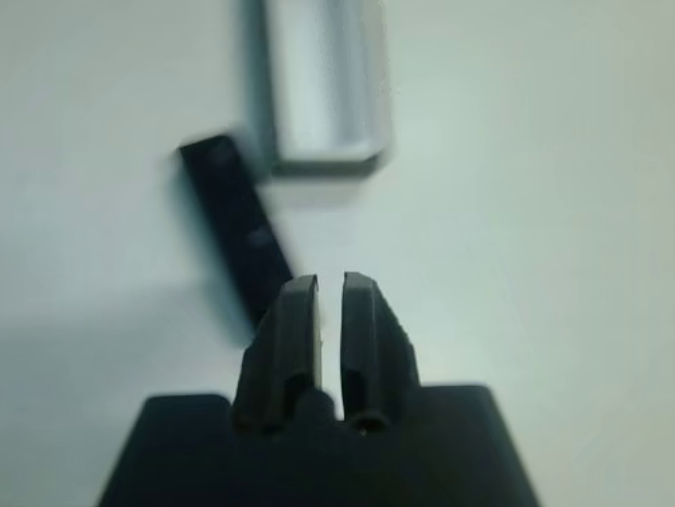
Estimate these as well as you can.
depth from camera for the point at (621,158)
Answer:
About 26.3 centimetres from the camera.
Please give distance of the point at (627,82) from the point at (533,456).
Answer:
About 24.4 centimetres.
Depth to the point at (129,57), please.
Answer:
Roughly 18.2 centimetres from the viewpoint.
